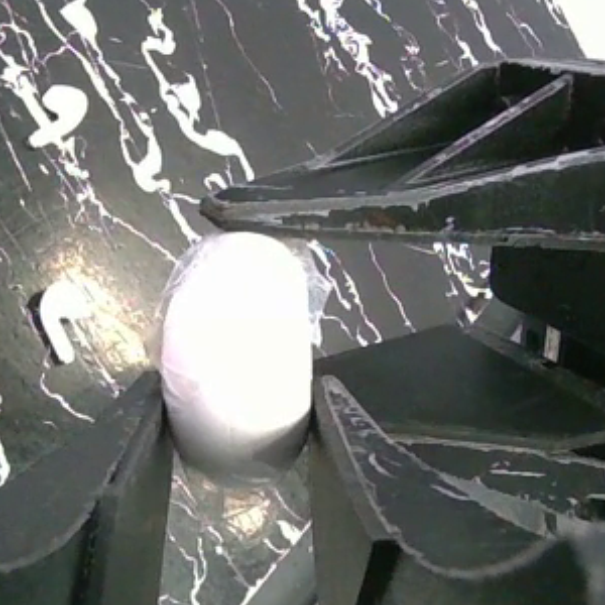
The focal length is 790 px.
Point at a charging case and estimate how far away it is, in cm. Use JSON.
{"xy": [236, 333], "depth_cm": 12.9}
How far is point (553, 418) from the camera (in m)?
0.16
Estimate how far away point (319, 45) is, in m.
0.45
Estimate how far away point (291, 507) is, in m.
0.37
